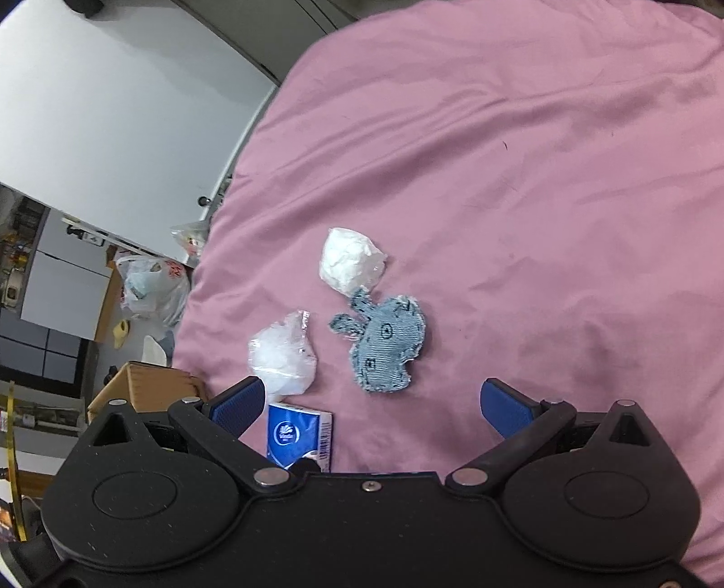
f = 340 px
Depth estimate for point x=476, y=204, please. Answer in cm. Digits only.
20.6
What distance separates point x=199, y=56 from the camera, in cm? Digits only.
95.4
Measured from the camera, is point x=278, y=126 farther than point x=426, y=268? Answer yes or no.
yes
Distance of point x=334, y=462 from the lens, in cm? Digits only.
21.8
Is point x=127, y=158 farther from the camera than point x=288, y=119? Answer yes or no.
yes
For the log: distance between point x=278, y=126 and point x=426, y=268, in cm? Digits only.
27.4
